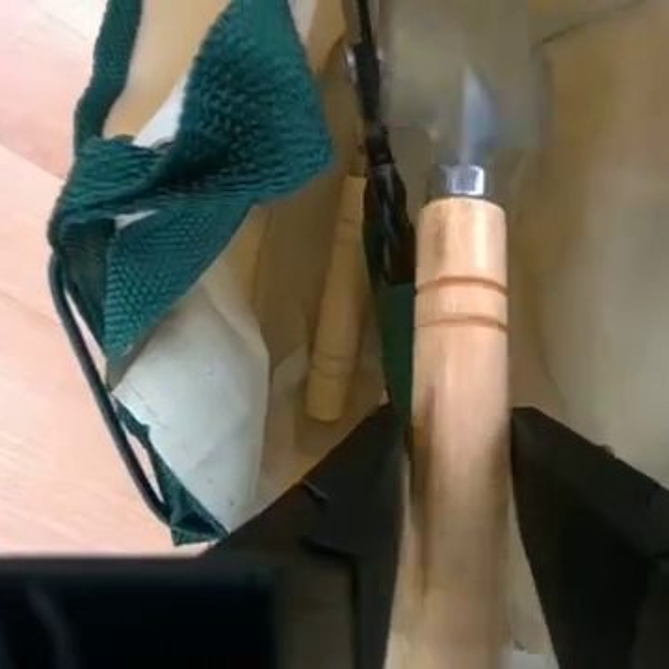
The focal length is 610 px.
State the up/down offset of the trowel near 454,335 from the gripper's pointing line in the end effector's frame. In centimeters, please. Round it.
up 2 cm
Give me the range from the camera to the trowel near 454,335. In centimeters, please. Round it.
10 cm
